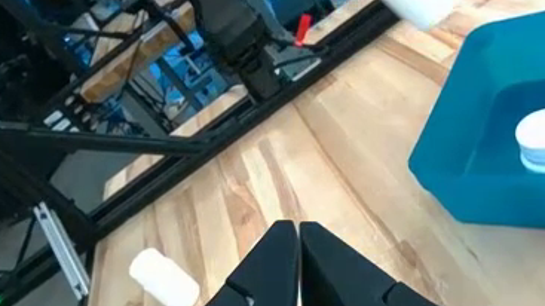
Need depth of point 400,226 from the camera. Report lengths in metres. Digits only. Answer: 0.427
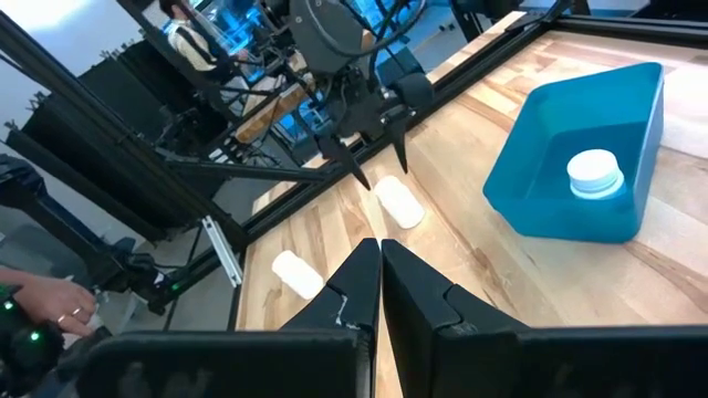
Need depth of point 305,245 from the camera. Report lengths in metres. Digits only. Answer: 0.630
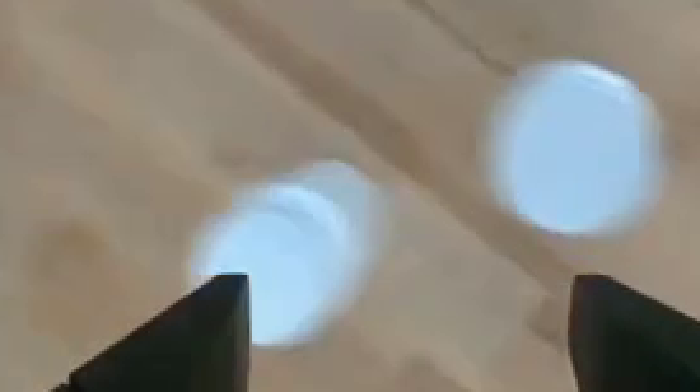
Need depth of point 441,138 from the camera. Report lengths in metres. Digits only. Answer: 0.262
